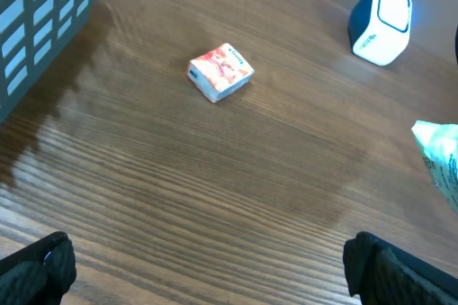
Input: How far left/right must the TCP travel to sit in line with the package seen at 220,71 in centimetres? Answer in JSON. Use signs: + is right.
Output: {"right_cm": 0.7}
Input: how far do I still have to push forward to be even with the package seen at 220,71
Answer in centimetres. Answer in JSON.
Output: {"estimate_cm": 28.3}
